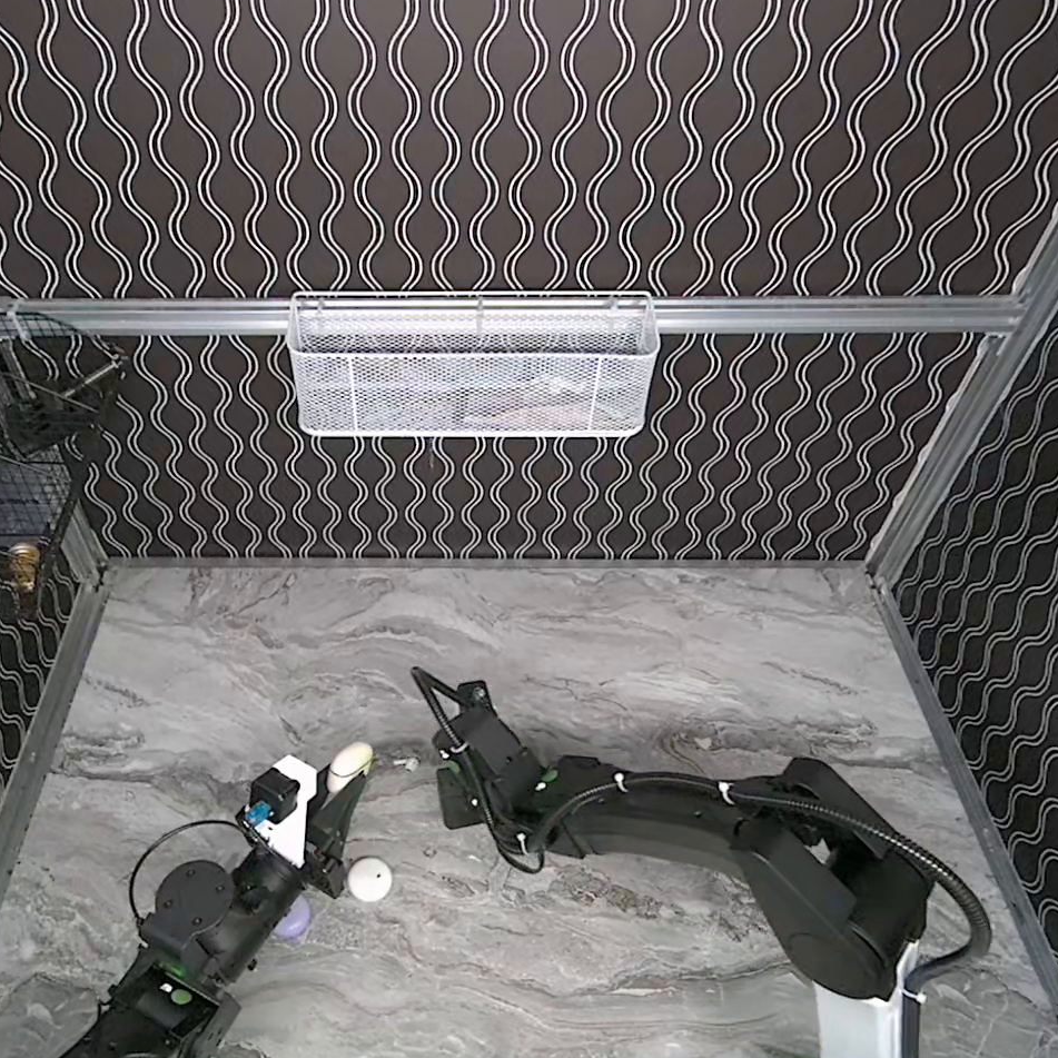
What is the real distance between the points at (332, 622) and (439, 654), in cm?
16.1
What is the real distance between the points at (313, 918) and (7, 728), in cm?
48.0
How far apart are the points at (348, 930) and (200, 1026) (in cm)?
28.1
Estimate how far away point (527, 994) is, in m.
0.851
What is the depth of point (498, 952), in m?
0.879
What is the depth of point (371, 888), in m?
0.906
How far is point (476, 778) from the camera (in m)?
0.752
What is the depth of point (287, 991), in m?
0.857
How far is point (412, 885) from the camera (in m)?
0.919
